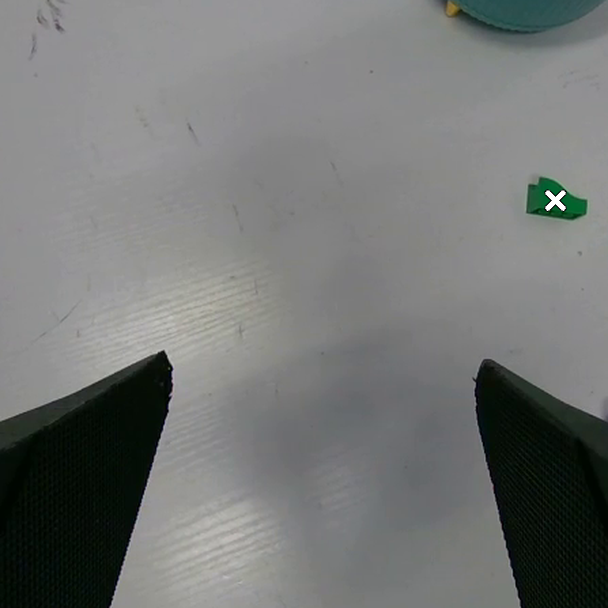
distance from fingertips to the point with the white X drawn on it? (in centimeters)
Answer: approx. 23.2 centimeters
